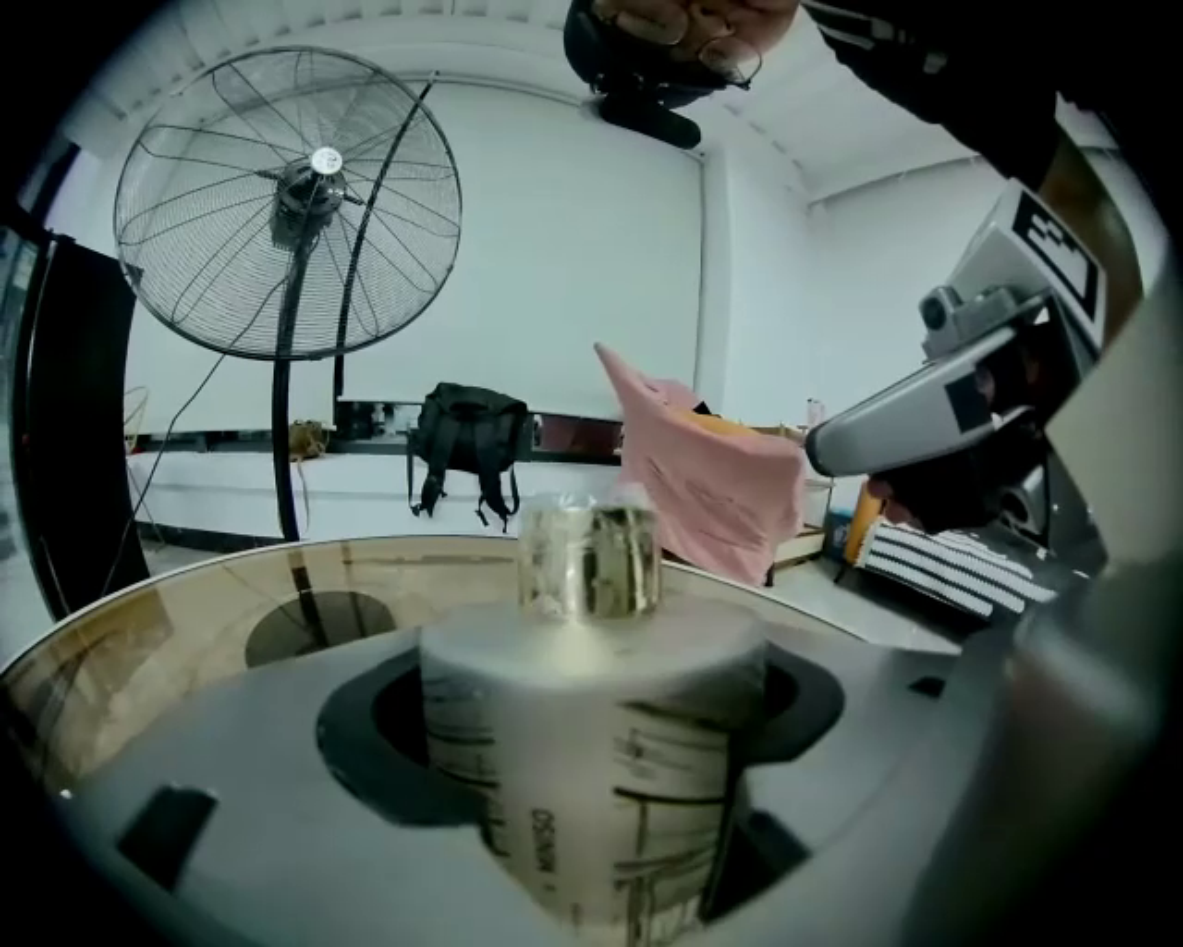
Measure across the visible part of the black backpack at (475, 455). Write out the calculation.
True span: about 40.4 cm
Endpoints: (406, 443), (514, 463)
Span in pixels = sqrt((514 - 406)^2 + (463 - 443)^2) = 110 px
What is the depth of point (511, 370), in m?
1.169
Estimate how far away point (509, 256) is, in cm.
105.0
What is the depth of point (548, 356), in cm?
121.1
